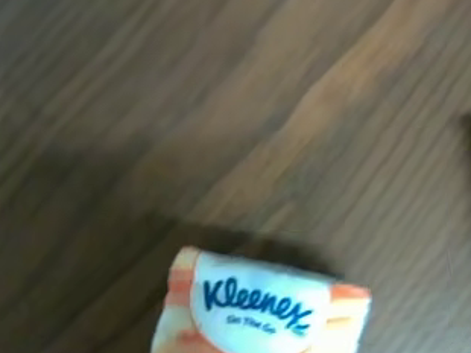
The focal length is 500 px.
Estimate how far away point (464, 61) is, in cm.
16.3
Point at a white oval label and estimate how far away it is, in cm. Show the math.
Pixel: (262, 321)
Edge pixels: (190, 298), (321, 324)
Size in pixels = sqrt((321 - 190)^2 + (324 - 298)^2) = 134 px
True size ≈ 3.4 cm
Depth = focal length * true size / size in pixels = 500 * 3.4 / 134 = 12.7 cm
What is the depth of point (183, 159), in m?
0.165
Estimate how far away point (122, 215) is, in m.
0.163
